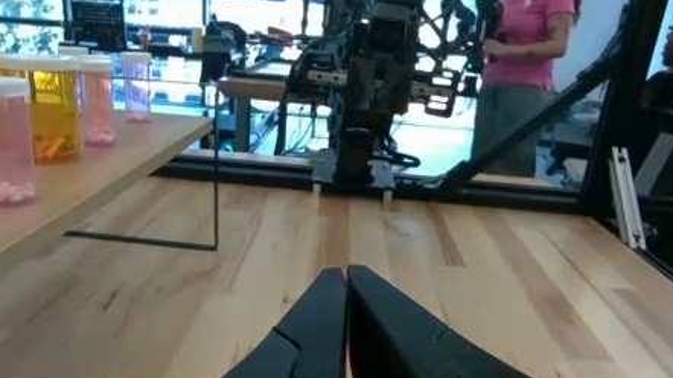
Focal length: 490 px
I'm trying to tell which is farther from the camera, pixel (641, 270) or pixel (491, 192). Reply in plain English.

pixel (491, 192)

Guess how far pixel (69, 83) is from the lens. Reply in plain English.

298 mm or so.

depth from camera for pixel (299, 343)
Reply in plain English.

Roughly 69 mm.

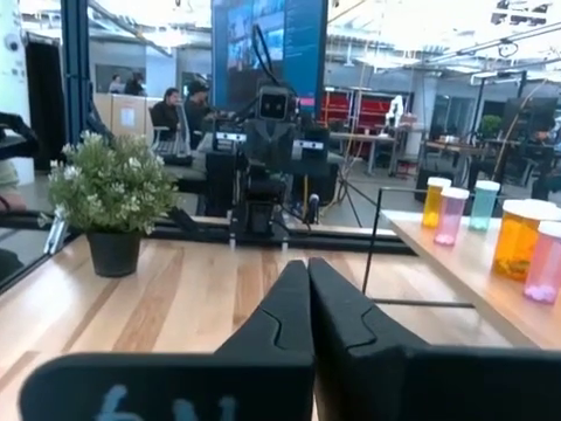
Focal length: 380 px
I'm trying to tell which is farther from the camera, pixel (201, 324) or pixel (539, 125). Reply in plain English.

pixel (539, 125)

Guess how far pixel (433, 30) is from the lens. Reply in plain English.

5046 mm or so.

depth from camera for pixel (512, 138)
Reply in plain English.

Roughly 4839 mm.

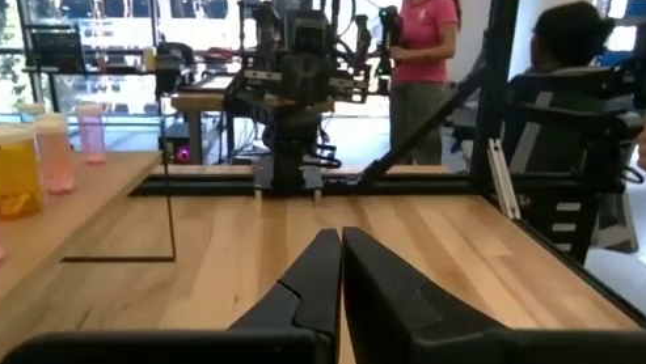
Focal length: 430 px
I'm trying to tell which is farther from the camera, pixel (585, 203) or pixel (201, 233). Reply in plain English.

pixel (585, 203)

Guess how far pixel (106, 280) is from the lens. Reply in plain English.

493 mm or so.

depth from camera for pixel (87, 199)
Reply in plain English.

Roughly 347 mm.

